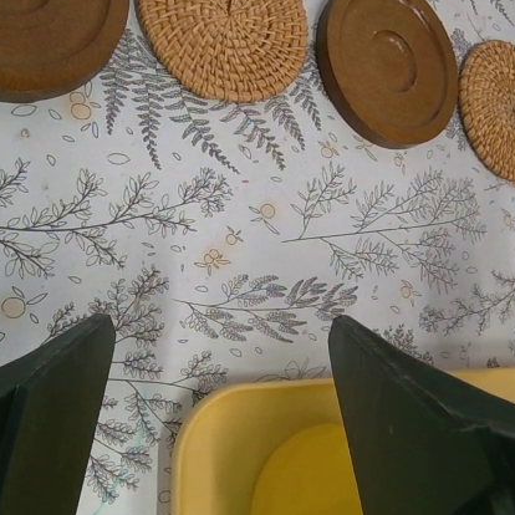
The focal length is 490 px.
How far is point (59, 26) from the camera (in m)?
0.211
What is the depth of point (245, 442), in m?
0.238
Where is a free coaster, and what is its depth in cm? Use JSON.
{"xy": [506, 110], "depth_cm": 35.3}
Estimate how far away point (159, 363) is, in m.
0.227
